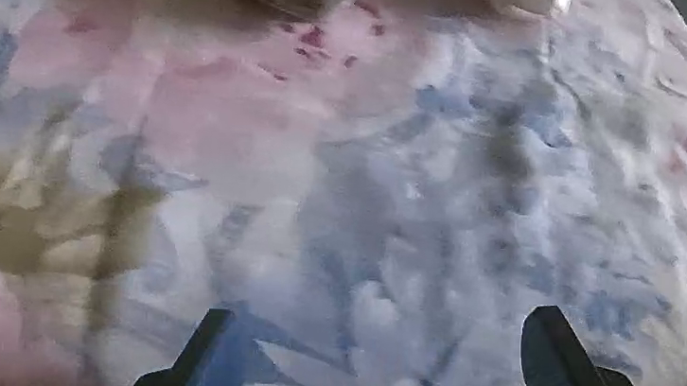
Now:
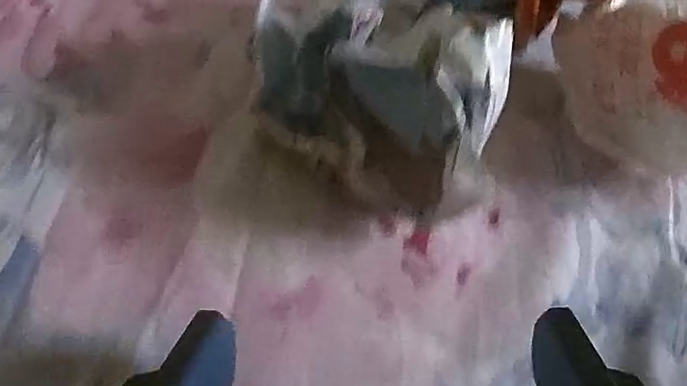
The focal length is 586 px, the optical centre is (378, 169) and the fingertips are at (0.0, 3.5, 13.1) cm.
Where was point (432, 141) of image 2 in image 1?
out of view
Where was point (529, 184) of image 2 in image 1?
[411, 10]
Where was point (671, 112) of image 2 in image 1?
out of view
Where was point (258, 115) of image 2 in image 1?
out of view
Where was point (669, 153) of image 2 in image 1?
out of view
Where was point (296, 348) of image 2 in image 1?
[206, 99]
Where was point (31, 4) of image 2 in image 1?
out of view
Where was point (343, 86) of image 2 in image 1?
out of view
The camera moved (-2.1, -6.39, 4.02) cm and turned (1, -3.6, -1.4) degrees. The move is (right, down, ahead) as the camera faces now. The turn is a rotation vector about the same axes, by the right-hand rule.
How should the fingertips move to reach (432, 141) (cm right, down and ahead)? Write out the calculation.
Same point in image 1: out of view, so can't triangulate
Depth by eye: about 14.5 cm
Right of the camera = (x - centre x) * depth / focal length = (432 - 378) * 14.5 / 586 = 1.3 cm
Down from the camera = (y - centre y) * depth / focal length = (141 - 169) * 14.5 / 586 = -0.7 cm
From the fingertips = (right, down, depth) - fingertips = (1.3, -0.7, 14.5) - (0.0, 3.5, 13.1) = (1.3, -4.2, 1.4) cm
Between the fingers? no
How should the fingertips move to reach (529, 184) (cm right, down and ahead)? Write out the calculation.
Same point in image 1: (411, 10)
Lens distortion: small
Corrected for the turn = (411, 10) rotated by (-1, 3.6, 1.4) degrees = (452, 21)
Parallax in y = 21 - 184 = -163 px
Pixels from centre = 21 - 169 = -148 px
Depth = (focal length * move down - pixels from centre * move ahead) / parallax = (586 * (-6.39) - (-148) * 4.02) / (-163) = (-3744.54 - (-594.96)) / (-163) = -3149.58 / (-163) = 19.3 cm
Right of the camera = (x - centre x) * depth / focal length = (529 - 378) * 19.3 / 586 = 5.0 cm
Down from the camera = (y - centre y) * depth / focal length = (184 - 169) * 19.3 / 586 = 0.5 cm
From the fingertips = (right, down, depth) - fingertips = (5.0, 0.5, 19.3) - (0.0, 3.5, 13.1) = (5.0, -3.0, 6.2) cm
Between the fingers? no
